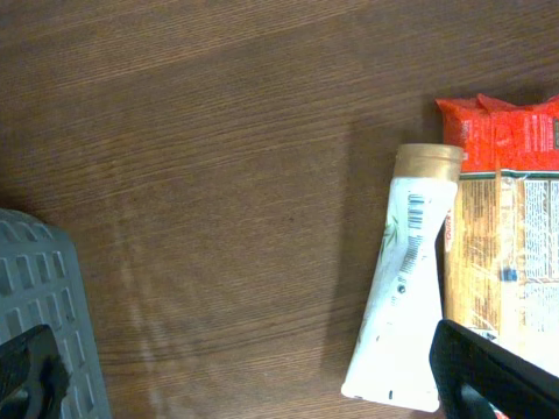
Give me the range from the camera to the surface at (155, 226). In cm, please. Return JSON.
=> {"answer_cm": 34.7}
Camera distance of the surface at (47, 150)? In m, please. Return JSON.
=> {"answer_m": 0.351}
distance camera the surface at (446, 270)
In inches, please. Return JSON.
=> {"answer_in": 12.6}
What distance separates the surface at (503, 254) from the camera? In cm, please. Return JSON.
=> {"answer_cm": 30.2}
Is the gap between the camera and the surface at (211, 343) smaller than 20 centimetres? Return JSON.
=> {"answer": false}
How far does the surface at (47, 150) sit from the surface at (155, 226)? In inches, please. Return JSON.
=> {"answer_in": 5.2}
